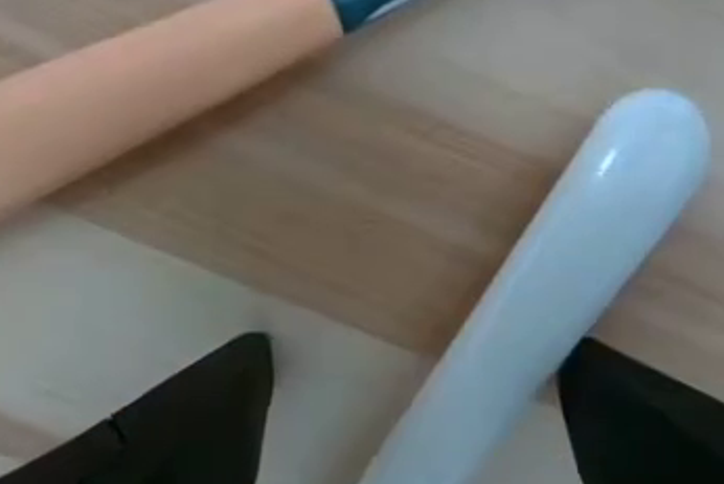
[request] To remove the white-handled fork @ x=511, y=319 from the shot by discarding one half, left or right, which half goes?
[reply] right
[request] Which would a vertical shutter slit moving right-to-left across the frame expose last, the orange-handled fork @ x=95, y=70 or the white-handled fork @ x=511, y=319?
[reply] the orange-handled fork
